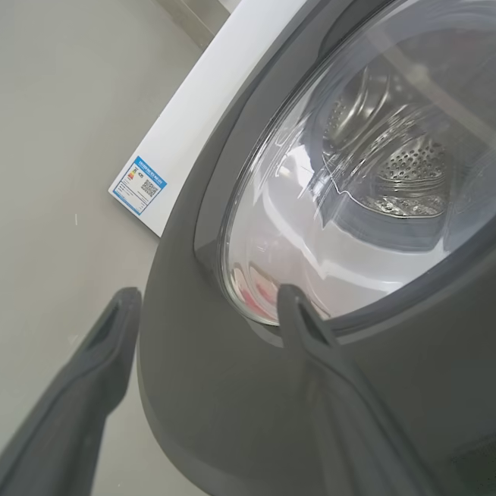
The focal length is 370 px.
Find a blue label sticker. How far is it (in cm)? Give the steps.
Position in the image: (139, 186)
Endpoints: (124, 173), (153, 199)
Apparent size = √((153 - 124)² + (199 - 173)²) = 39 px
True size ≈ 6.8 cm
Distance = focal length · true size / apparent size = 370 · 6.8 / 39 = 64.5 cm
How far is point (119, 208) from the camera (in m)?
0.739
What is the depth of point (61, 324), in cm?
56.9
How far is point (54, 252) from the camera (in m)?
0.618
